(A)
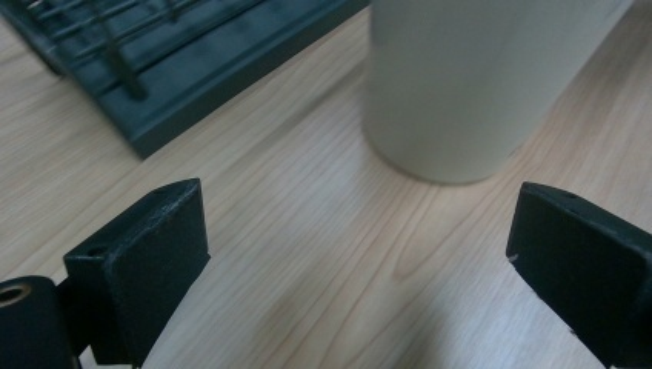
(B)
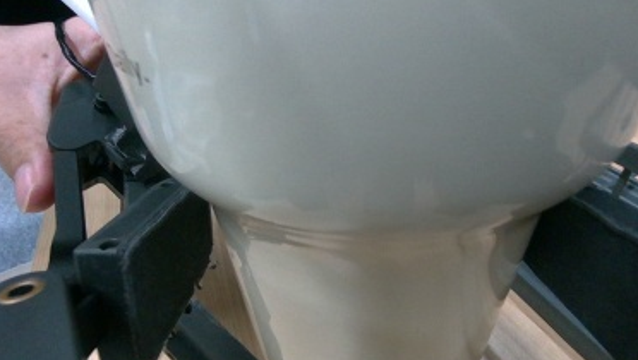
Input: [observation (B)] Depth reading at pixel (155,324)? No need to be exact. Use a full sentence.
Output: The distance between the lens and pixel (155,324) is 7 cm.
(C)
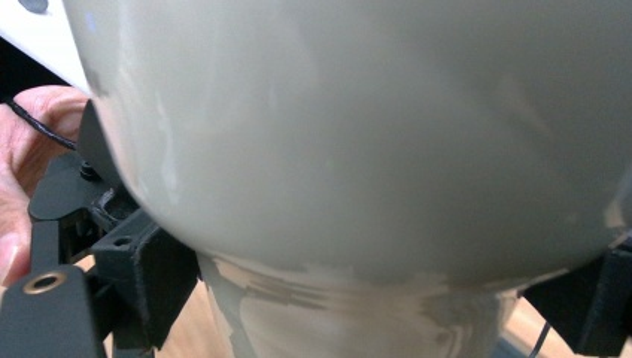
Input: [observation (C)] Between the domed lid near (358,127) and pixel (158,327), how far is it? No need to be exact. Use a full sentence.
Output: From pixel (158,327) to the domed lid near (358,127) it is 6 cm.
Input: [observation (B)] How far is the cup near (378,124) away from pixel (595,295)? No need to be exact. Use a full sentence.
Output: The direct distance between the cup near (378,124) and pixel (595,295) works out to 6 cm.
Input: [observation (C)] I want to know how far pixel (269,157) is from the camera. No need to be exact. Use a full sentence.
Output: Pixel (269,157) is at a depth of 5 cm.
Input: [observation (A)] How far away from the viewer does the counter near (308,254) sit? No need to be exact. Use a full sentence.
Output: The counter near (308,254) is at a depth of 14 cm.
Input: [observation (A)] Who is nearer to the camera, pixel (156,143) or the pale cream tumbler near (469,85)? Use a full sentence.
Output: Depth-wise, of pixel (156,143) and the pale cream tumbler near (469,85), the nearer is the pale cream tumbler near (469,85).
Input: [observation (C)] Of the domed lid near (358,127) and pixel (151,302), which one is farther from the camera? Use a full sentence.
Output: Of pixel (151,302) and the domed lid near (358,127), the more remote from the camera is pixel (151,302).
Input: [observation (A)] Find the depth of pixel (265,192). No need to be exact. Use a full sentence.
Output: The distance between the lens and pixel (265,192) is 15 cm.
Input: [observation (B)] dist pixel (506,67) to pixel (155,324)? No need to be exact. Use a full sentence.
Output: Pixel (155,324) lies at a distance from pixel (506,67) of about 7 cm.
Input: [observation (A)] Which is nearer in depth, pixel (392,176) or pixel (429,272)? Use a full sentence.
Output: Looking at pixel (392,176) and pixel (429,272), the camera sits closer to pixel (429,272).
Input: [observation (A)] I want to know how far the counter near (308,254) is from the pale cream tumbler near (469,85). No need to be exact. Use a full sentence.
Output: Between the counter near (308,254) and the pale cream tumbler near (469,85), the distance is 9 cm.
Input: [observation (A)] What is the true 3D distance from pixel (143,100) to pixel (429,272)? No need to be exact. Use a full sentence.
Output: Taking depth into account, pixel (143,100) and pixel (429,272) are 15 cm apart.
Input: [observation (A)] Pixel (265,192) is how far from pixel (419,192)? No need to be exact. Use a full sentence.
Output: The segment joining pixel (419,192) and pixel (265,192) has a length of 7 cm.
